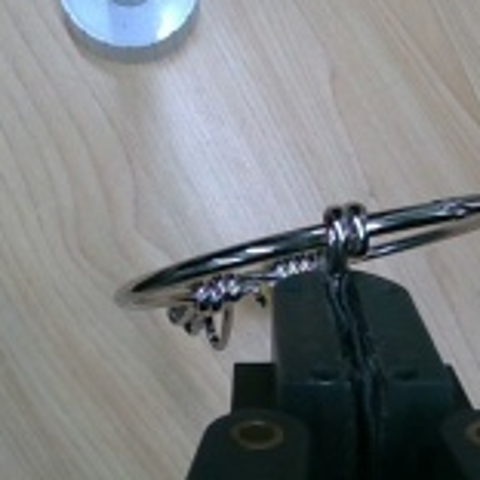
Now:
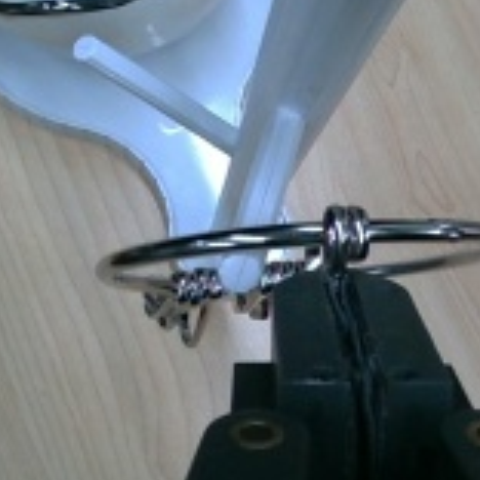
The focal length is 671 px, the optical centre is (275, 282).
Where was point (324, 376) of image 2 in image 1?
on the gripper
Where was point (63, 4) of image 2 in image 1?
out of view
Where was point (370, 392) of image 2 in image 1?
on the gripper
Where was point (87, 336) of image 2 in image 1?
out of view
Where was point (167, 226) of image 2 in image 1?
out of view
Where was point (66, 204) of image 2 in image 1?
out of view
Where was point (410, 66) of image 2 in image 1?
out of view
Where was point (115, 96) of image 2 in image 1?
out of view
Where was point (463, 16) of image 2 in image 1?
out of view
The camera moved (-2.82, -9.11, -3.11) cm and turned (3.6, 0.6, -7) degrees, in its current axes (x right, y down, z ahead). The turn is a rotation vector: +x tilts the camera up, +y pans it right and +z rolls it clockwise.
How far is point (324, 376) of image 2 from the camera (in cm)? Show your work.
In image 1: it moves with the camera, so can't triangulate
Estimated depth ≈ 8.2 cm
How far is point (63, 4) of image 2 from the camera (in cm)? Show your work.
In image 1: out of view, so can't triangulate
Estimated depth ≈ 24.5 cm
